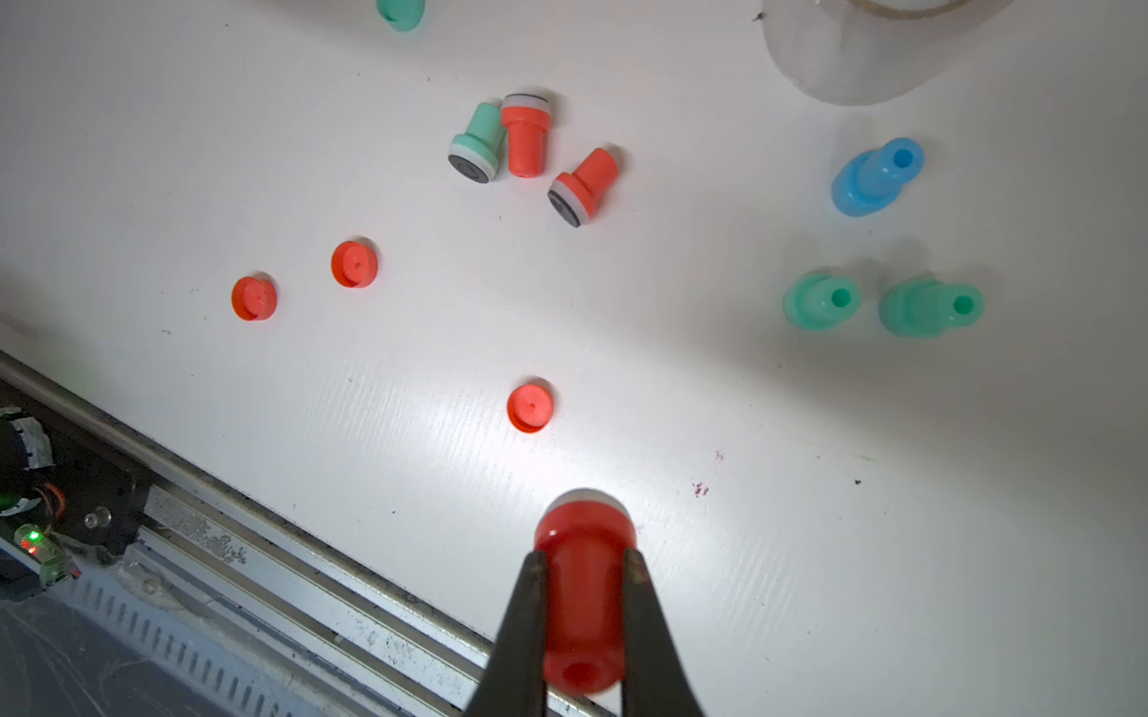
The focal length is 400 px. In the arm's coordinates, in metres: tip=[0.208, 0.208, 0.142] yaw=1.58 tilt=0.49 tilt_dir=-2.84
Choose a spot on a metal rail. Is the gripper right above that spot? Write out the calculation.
Metal rail: at (280, 533)
Going straight down, the gripper lands at: (621, 447)
Gap right in the picture ≈ -0.225 m
Gap up in the picture ≈ -0.064 m
Picture right, in the arm's axes = (cos(yaw), sin(yaw)) = (cos(1.58), sin(1.58)) = (-0.009, 1.000)
Picture up, in the arm's axes = (-sin(yaw), cos(yaw)) = (-1.000, -0.009)
Move = gap right * picture right + gap up * picture up = -0.225 * (-0.009, 1.000) + (-0.064) * (-1.000, -0.009) = (0.066, -0.224) m
Goal = tip + move = (0.208, 0.208) + (0.066, -0.224) = (0.274, -0.016) m
Length of the move = sqrt(0.066^2 + (-0.224)^2) = 0.234 m
Lined up (within 0.02 m)? 0.234 >= 0.02, so no
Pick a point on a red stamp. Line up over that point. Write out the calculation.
Red stamp: at (580, 596)
Going straight down, the gripper lands at: (621, 447)
Gap right in the picture ≈ 0.002 m
Gap up in the picture ≈ 0.005 m, ignoring height (the point only appears below the landing spot because of the viewpoint)
Picture right, in the arm's axes = (cos(yaw), sin(yaw)) = (cos(1.58), sin(1.58)) = (-0.009, 1.000)
Picture up, in the arm's axes = (-sin(yaw), cos(yaw)) = (-1.000, -0.009)
Move = gap right * picture right + gap up * picture up = 0.002 * (-0.009, 1.000) + 0.005 * (-1.000, -0.009) = (-0.005, 0.002) m
Goal = tip + move = (0.208, 0.208) + (-0.005, 0.002) = (0.203, 0.210) m
Length of the move = sqrt((-0.005)^2 + 0.002^2) = 0.005 m
Lined up to begin with (within 0.02 m)? 0.005 < 0.02, so yes
